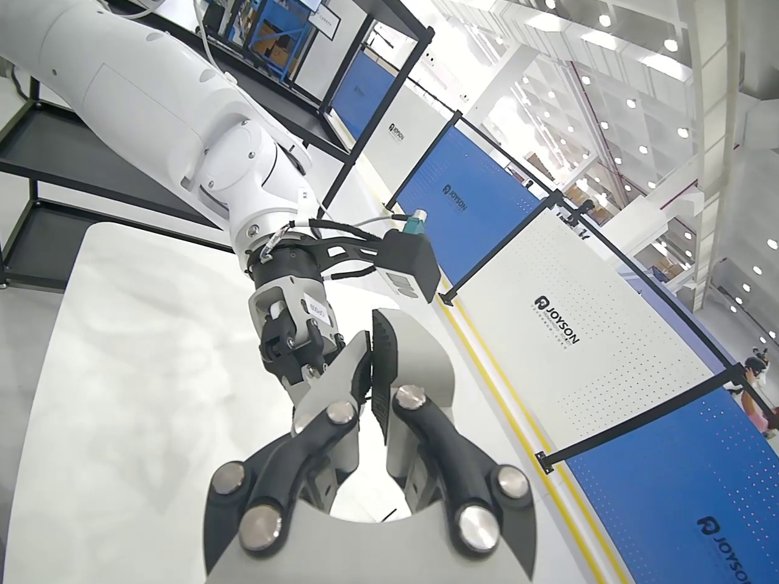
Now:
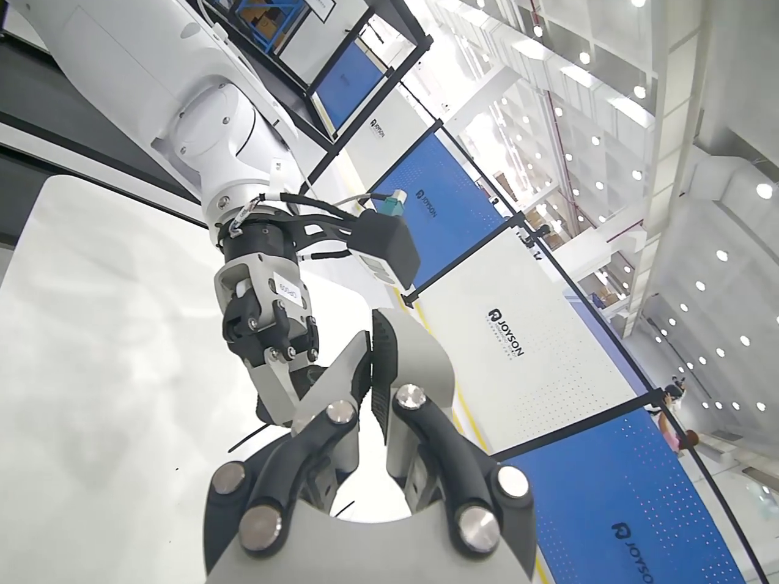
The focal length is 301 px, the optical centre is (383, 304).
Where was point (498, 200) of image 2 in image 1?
[532, 183]
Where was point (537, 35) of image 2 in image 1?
[550, 7]
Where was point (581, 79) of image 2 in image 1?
[605, 43]
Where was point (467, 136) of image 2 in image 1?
[491, 122]
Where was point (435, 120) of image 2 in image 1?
[453, 112]
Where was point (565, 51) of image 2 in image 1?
[583, 18]
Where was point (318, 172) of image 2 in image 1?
[337, 185]
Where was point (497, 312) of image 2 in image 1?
[544, 299]
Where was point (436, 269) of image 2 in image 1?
[473, 264]
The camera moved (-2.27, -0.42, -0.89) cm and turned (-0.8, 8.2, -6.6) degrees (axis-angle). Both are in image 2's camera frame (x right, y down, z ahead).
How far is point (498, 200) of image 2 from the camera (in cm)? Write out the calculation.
In image 1: (532, 183)
Lens distortion: small
With the camera's turn undone = (532, 183) rotated by (0.8, -8.2, 6.6) degrees = (494, 200)
Shift in x = 494 − 498 = -4 px, too small to triangulate
Depth by eye ≈ 182.3 cm
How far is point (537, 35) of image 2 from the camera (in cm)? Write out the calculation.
In image 1: (550, 7)
Lens distortion: too large to triangulate
Depth by eye ≈ 389.7 cm
